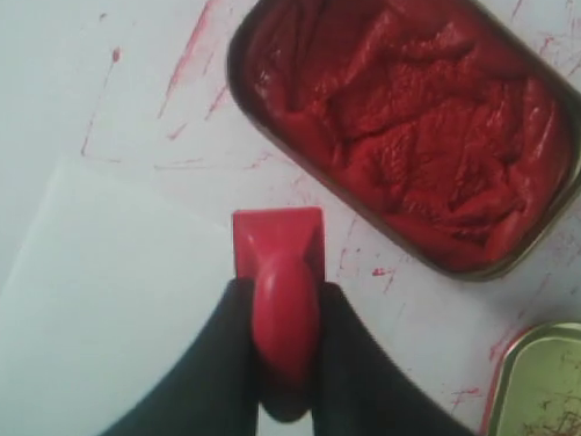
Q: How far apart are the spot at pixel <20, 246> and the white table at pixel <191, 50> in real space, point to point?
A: Roughly 10.1 centimetres.
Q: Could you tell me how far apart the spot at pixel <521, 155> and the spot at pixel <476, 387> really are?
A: About 9.4 centimetres.
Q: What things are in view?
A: There is a gripper holding a red object, a container with crumpled red material, a white sheet, and part of a greenish container on a white surface.
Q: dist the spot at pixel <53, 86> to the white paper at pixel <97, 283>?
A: About 7.8 centimetres, straight-line.
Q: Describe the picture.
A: A dark gripper holds a red object above a red-smeared white surface, with a white sheet on the left and a container filled with something red at the top right.
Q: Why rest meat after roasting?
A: Resting helps the meat keep more of its juices when it is cut.
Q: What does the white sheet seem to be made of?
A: It seems to be made of paper.
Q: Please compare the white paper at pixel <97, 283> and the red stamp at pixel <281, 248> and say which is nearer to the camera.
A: The red stamp is nearer.
